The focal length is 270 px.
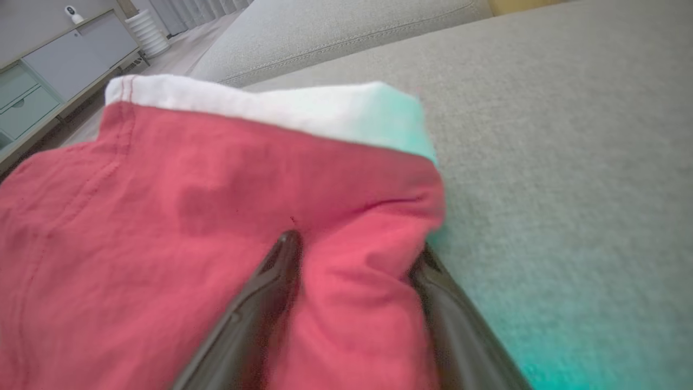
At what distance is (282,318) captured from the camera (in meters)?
0.081

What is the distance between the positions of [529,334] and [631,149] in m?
0.083

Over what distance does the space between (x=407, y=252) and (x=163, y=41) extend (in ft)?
11.996

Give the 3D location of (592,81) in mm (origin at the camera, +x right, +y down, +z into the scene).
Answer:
(117, -64, 121)

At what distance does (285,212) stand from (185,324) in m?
0.046

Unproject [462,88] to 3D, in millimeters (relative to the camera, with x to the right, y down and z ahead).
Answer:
(64, -71, 145)

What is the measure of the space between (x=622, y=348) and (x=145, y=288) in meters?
0.138

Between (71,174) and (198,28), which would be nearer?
(71,174)

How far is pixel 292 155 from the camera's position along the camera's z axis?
90mm

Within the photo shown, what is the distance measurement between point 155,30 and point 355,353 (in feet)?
12.010

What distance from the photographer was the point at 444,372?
6.4 centimetres

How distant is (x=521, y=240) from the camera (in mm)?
85

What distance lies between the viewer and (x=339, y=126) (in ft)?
0.276

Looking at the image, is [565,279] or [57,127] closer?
[565,279]

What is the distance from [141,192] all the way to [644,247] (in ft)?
0.567

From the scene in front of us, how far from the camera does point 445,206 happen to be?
100 millimetres

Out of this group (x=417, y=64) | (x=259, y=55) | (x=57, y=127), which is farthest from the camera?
(x=57, y=127)

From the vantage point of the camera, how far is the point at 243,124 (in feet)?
0.314

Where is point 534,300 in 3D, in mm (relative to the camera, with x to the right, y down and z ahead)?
(53, 24, 74)

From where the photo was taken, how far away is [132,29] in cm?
226.4

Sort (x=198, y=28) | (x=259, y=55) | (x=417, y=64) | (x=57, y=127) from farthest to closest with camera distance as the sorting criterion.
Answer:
1. (x=198, y=28)
2. (x=57, y=127)
3. (x=259, y=55)
4. (x=417, y=64)

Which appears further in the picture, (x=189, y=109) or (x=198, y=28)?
(x=198, y=28)

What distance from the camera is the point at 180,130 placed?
0.344 feet
